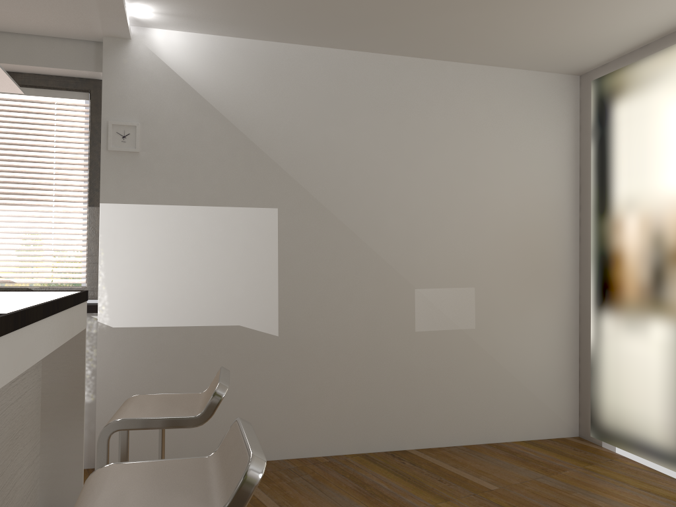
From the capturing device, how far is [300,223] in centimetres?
390

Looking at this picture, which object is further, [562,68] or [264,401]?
[562,68]

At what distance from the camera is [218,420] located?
3738 mm

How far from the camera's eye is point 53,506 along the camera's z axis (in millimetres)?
2987

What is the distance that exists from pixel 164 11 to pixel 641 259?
336 cm

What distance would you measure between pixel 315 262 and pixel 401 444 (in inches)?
55.2

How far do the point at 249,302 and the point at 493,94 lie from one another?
7.63 feet

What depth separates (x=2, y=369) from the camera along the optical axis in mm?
1599

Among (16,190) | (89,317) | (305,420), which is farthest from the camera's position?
(16,190)

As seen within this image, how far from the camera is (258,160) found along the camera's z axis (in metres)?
3.83

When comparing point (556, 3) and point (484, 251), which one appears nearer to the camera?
point (556, 3)

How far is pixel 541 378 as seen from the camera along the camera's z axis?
4362mm

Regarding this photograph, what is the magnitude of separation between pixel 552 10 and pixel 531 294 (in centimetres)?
198

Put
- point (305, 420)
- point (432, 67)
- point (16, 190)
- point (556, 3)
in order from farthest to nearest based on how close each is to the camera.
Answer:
point (16, 190) → point (432, 67) → point (305, 420) → point (556, 3)

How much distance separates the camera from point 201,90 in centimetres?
374

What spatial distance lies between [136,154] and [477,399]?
2864 millimetres

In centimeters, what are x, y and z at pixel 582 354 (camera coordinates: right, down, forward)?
(184, 76, 441)

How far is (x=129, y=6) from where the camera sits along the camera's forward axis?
336cm

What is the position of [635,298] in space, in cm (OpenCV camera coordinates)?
(197, 30, 388)

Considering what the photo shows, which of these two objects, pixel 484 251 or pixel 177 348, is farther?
pixel 484 251

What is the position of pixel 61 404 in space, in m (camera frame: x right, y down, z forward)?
(-1.42, 0.77, 3.00)

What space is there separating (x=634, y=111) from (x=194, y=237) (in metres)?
3.02

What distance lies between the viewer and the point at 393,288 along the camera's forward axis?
13.3 ft
